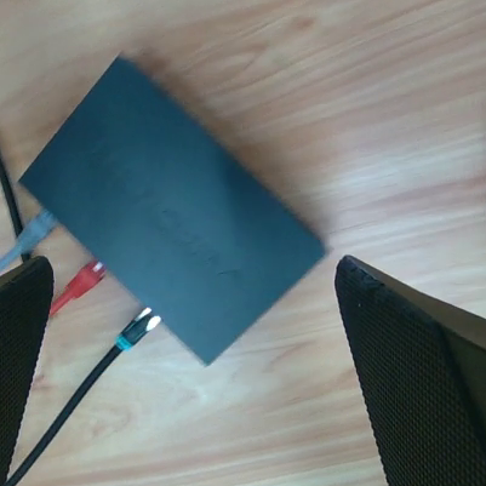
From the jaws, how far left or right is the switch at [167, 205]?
Approximately 1.6 cm left.
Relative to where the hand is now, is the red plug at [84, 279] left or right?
Left, that's it.
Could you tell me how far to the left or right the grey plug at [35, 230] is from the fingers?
10.1 cm left, roughly.
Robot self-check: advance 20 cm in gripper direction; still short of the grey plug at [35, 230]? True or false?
false
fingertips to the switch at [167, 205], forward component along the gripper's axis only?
The switch at [167, 205] is 9.2 cm ahead.
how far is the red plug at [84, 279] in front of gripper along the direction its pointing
7.3 cm more.
